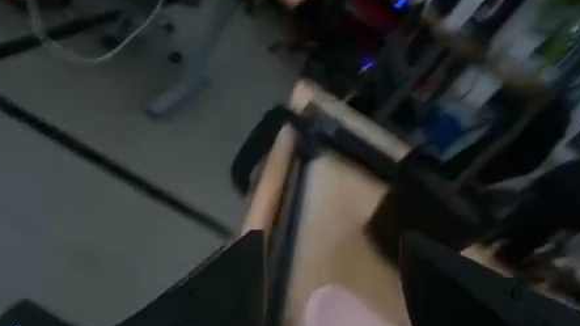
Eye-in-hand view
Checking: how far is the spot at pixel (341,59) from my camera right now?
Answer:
382 cm.
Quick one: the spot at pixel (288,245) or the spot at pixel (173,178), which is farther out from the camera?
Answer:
The spot at pixel (173,178).
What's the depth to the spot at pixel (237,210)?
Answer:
184 cm.
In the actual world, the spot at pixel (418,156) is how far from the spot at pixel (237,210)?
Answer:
146 cm.
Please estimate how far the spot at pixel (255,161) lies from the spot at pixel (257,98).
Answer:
244 cm.
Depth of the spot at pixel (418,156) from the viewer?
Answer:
45 cm.
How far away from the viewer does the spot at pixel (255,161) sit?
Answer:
51 cm.
